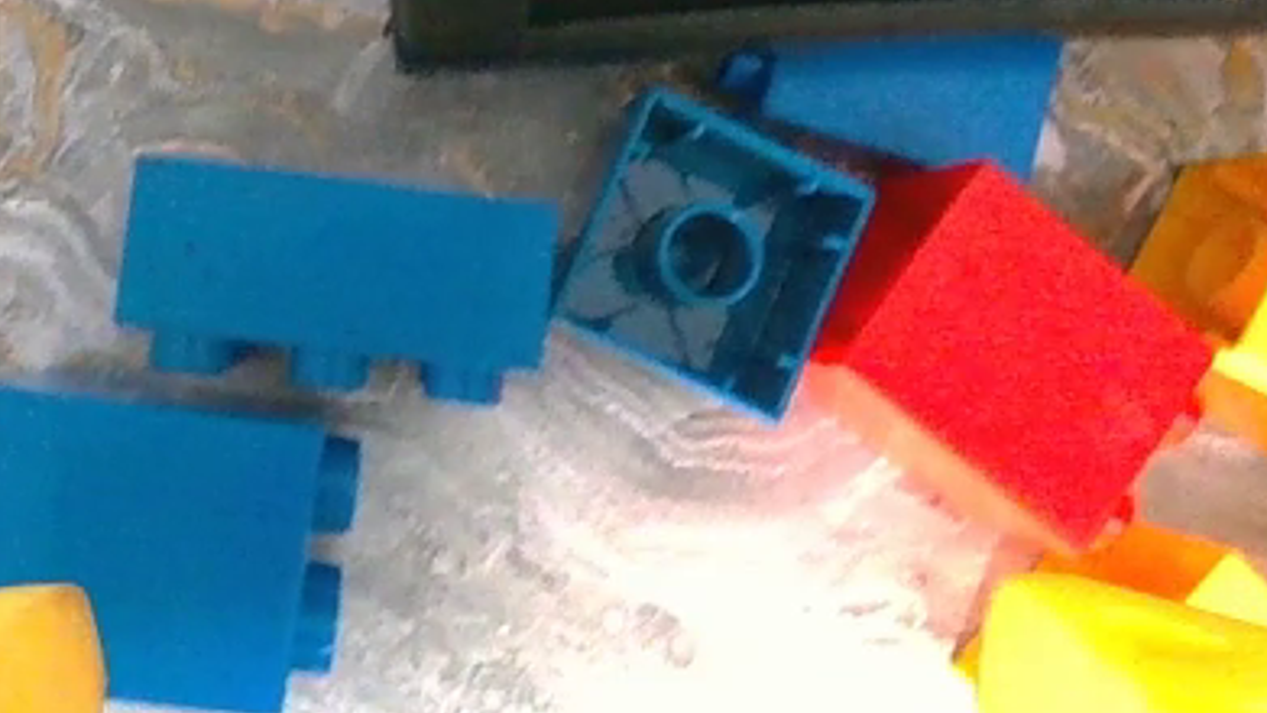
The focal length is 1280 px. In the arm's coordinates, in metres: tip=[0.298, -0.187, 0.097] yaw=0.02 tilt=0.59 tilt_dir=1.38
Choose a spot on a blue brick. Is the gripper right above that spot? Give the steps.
Blue brick: at (179, 513)
Spot straight below the gripper: (449, 510)
Offset right in the picture ≈ -0.032 m
Offset up in the picture ≈ 0.005 m
Picture right, in the arm's axes = (cos(yaw), sin(yaw)) = (cos(0.02), sin(0.02)) = (1.000, 0.020)
Picture up, in the arm's axes = (-sin(yaw), cos(yaw)) = (-0.020, 1.000)
Move = offset right × picture right + offset up × picture up = -0.032 × (1.000, 0.020) + 0.005 × (-0.020, 1.000) = (-0.032, 0.004) m
New position = tip + move = (0.298, -0.187) + (-0.032, 0.004) = (0.266, -0.183) m
Distance to move = √((-0.032)² + 0.004²) = 0.032 m
Lined up (within 0.02 m)? 0.032 ≥ 0.02, so no
